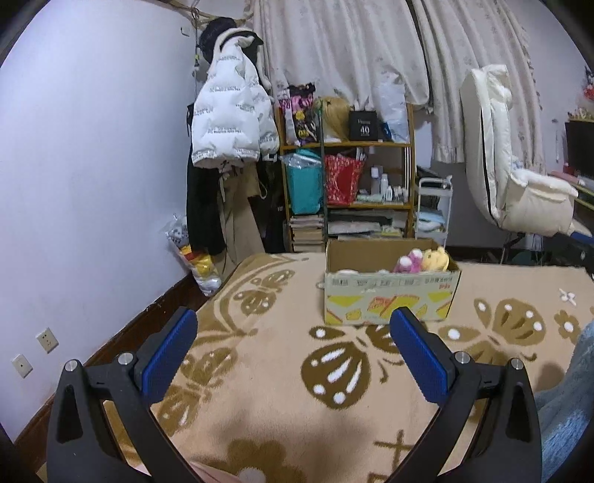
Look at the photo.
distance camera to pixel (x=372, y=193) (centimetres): 120.3
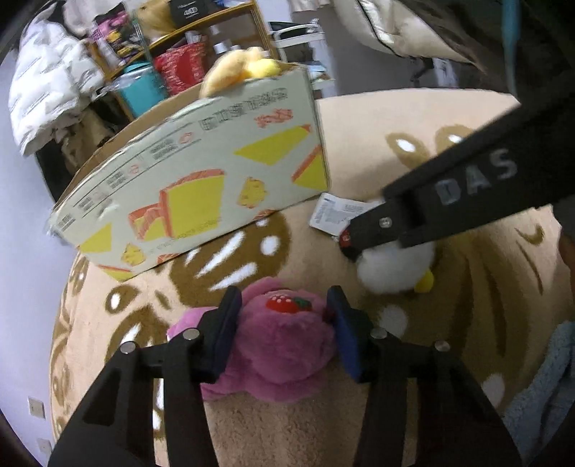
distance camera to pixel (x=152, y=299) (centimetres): 17.4
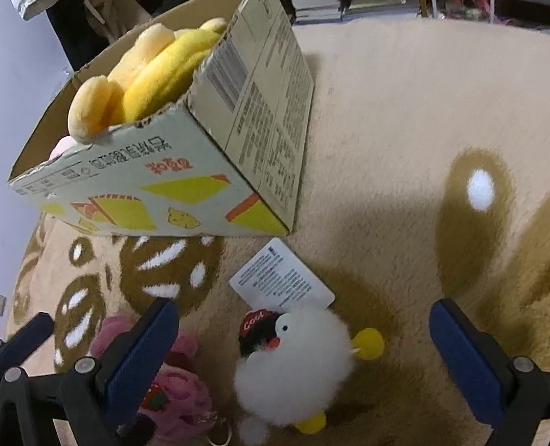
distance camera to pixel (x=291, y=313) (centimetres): 13.7
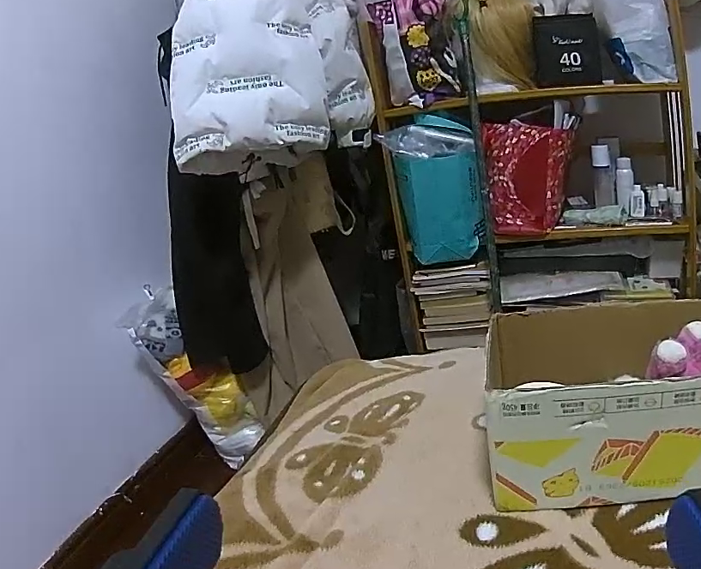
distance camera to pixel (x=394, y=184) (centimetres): 118.6
